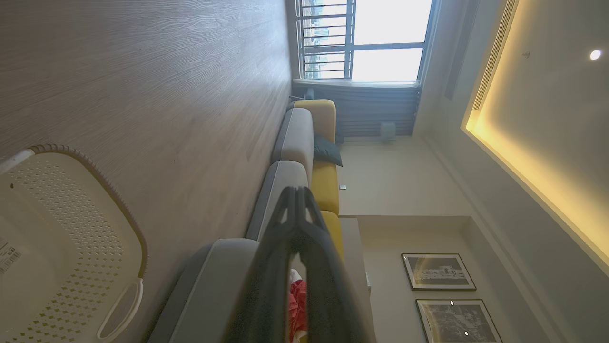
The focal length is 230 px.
Q: So how far away from us is point (132, 194) in this picture?
A: approx. 0.60 m
Q: So how far away from us is the dark cushion at (328, 152) in this picture?
A: approx. 2.93 m
Q: So how far away from us is the yellow backrest at (323, 119) in this picture?
A: approx. 3.08 m
Q: So how far away from us is point (192, 240) in this picture?
A: approx. 0.88 m
Q: So how far away from us is point (497, 72) in this picture?
A: approx. 2.89 m
Q: So how far away from us is point (515, 136) in this picture?
A: approx. 2.60 m
Q: how far away is point (363, 228) from the camera in this shot
A: approx. 2.72 m
Q: Point (349, 91) closer than 2 m to the lens? Yes or no?
A: no
